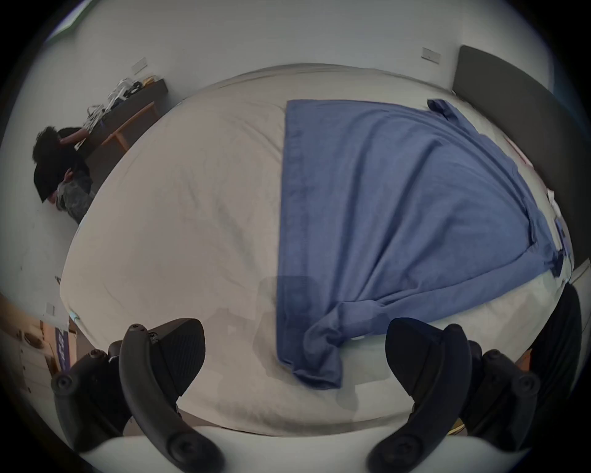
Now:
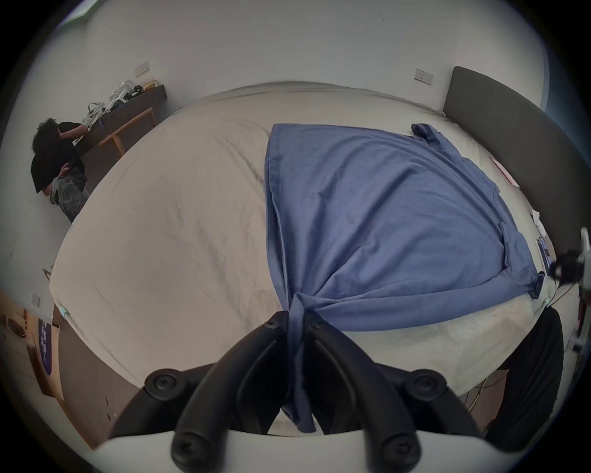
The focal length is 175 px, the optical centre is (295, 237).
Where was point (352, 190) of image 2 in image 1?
[384, 160]
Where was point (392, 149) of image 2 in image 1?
[413, 122]
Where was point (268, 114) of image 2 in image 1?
[279, 93]
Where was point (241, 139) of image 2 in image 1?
[254, 117]
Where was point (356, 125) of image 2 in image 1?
[373, 100]
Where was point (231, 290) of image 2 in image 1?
[262, 273]
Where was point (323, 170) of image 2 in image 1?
[350, 141]
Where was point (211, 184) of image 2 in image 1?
[227, 161]
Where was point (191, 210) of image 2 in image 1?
[207, 190]
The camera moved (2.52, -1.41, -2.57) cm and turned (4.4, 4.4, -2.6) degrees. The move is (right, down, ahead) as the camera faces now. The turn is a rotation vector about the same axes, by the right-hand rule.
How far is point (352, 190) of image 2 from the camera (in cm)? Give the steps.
Match in image 1: (384, 160)
Lens distortion: too large to triangulate
Depth by eye ≈ 25.6 cm
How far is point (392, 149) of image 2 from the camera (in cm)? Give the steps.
Match in image 1: (413, 122)
Lens distortion: too large to triangulate
Depth by eye ≈ 34.5 cm
